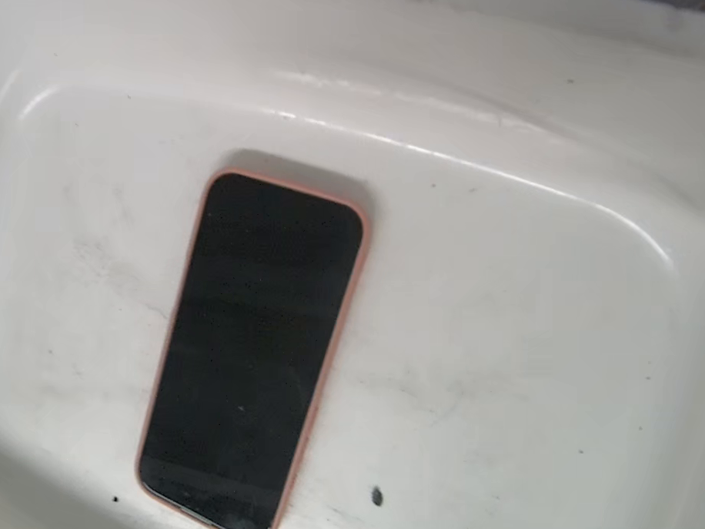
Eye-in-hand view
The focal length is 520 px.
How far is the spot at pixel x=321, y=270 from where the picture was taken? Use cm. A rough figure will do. 22 centimetres
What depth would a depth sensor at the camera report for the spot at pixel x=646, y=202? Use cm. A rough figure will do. 20 centimetres
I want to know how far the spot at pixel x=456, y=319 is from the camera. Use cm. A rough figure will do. 22 centimetres
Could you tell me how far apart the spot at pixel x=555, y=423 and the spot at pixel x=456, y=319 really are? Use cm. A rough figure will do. 5 centimetres
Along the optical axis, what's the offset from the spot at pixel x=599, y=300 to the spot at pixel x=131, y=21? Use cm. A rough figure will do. -3 centimetres
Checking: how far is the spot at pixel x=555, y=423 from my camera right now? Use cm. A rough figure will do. 22 centimetres
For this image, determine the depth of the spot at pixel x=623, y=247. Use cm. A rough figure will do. 21 centimetres
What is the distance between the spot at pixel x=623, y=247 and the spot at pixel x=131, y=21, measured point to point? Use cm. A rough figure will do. 19 centimetres
